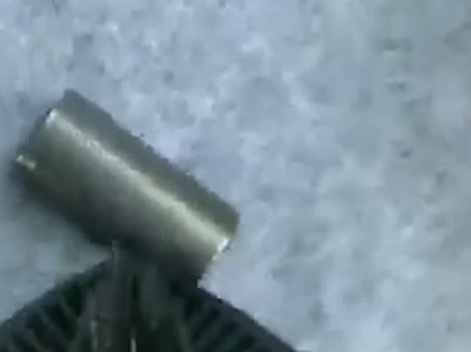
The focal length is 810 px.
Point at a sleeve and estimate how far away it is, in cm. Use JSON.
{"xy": [123, 185], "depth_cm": 12.4}
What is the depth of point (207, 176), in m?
0.136
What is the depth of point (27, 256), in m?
0.134
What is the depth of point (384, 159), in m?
0.139
